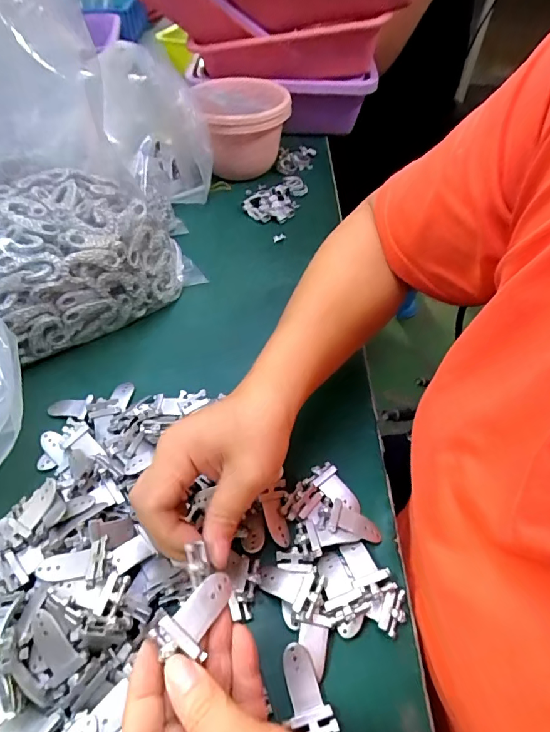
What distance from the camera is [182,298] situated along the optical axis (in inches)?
18.86

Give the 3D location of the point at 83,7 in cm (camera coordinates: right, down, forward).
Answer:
(-34.3, -64.1, 78.8)

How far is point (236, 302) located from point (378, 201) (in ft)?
0.68

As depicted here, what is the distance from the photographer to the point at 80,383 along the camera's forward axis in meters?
0.40

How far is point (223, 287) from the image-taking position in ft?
1.63

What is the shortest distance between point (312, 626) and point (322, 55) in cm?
67.3

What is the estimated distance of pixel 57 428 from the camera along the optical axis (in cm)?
37.3

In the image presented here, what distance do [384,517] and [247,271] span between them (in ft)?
1.03

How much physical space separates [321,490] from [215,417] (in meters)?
0.12

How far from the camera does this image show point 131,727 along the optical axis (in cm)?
18.9

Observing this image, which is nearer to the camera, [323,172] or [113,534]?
[113,534]

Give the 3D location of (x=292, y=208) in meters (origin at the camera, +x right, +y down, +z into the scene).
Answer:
(0.023, -0.207, 0.577)

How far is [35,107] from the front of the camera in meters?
0.50

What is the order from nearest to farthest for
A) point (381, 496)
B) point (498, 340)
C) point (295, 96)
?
point (498, 340) < point (381, 496) < point (295, 96)

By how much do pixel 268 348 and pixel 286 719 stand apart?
0.22 metres

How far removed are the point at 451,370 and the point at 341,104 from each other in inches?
21.73

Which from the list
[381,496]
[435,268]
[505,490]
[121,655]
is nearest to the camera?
[505,490]

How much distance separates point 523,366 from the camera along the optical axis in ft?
0.65

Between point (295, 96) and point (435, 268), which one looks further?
point (295, 96)

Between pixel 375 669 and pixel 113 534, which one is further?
pixel 113 534

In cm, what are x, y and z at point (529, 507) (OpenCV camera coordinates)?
(10.5, 5.8, 18.2)

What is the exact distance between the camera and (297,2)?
1.781ft

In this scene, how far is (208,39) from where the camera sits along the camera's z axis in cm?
58.3
